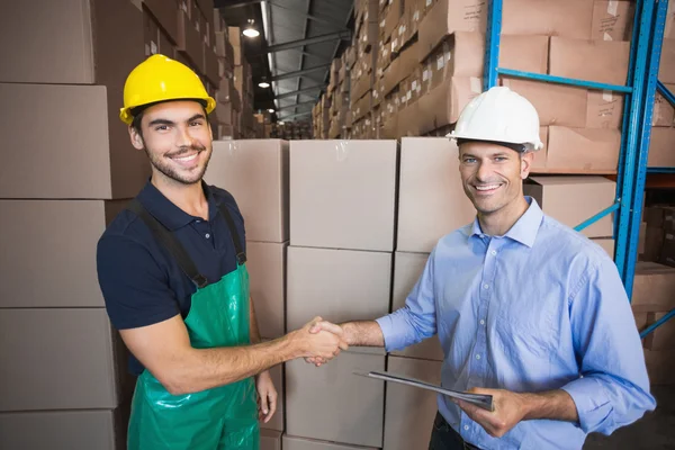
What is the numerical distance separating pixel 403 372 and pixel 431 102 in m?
1.77

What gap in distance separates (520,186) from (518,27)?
1639 millimetres

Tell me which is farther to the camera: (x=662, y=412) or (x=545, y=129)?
(x=662, y=412)

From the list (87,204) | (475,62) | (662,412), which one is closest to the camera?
(87,204)

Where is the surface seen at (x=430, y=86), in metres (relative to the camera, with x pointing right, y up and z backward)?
(0.68, 1.02, -2.85)

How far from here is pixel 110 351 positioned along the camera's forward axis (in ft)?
6.35

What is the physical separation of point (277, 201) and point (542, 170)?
172 cm

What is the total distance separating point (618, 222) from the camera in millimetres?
2758

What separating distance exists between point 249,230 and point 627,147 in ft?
8.32

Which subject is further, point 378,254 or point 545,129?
point 545,129

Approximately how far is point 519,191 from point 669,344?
10.5 feet

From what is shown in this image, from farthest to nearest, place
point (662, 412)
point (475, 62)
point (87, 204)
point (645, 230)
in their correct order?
point (645, 230) → point (662, 412) → point (475, 62) → point (87, 204)

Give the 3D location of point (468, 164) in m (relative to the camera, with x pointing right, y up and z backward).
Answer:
(0.44, 0.20, -1.32)

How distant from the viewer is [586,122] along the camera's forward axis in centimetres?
259

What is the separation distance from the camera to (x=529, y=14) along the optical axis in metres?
2.39

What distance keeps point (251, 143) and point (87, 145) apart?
2.44 feet

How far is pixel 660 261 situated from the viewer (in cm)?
365

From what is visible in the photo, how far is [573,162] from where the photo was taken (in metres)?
2.55

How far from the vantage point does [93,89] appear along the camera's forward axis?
5.80 feet

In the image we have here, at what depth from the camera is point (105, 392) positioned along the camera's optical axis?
1.97 metres

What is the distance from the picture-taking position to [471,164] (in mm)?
1309

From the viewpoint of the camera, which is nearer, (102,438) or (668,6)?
(102,438)

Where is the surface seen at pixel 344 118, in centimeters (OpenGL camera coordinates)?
(14, 196, -719)
